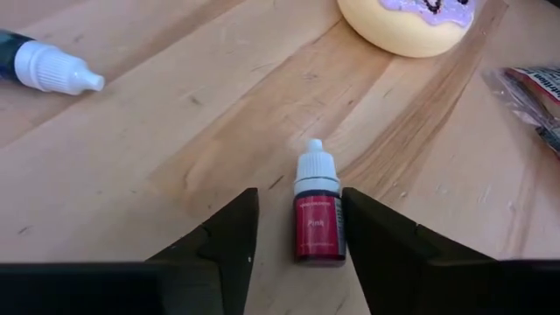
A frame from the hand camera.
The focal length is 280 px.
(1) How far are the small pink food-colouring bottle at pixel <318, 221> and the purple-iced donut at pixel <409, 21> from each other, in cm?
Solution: 11.8 cm
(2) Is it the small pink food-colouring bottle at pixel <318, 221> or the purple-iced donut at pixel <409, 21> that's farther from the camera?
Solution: the purple-iced donut
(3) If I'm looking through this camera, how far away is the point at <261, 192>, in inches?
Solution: 4.5 in
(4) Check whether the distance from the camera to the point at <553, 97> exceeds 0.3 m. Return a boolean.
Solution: false
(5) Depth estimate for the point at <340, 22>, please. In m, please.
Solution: 0.170 m
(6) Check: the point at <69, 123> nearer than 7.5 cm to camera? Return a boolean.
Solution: false
